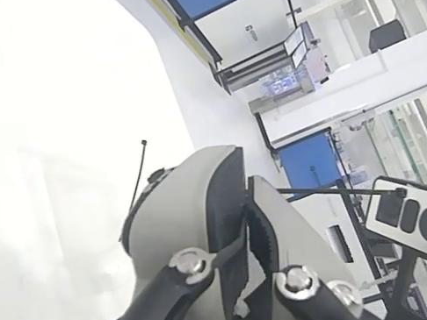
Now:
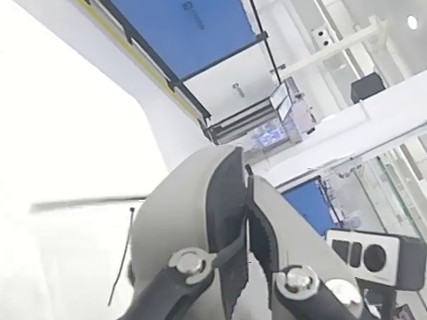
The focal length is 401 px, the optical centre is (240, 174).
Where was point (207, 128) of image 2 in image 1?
[218, 72]
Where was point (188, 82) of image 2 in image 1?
[199, 22]
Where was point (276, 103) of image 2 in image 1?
[290, 49]
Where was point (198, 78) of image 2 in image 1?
[210, 17]
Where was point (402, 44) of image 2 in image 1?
out of view
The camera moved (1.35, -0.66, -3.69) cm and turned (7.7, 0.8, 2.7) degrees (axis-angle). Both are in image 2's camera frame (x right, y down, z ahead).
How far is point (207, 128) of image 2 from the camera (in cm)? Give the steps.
In image 1: (218, 72)
Lens distortion: small
Without the rotation = (218, 72) rotated by (-7.7, -0.8, -2.7) degrees = (210, 129)
Disparity in x = 210 - 207 = 3 px, too small to triangulate
Estimated depth ≈ 421.1 cm
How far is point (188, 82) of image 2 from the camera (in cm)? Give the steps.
In image 1: (199, 22)
Lens distortion: small
Without the rotation = (199, 22) rotated by (-7.7, -0.8, -2.7) degrees = (189, 83)
Disparity in x = 189 - 188 = 1 px, too small to triangulate
Estimated depth ≈ 361.3 cm
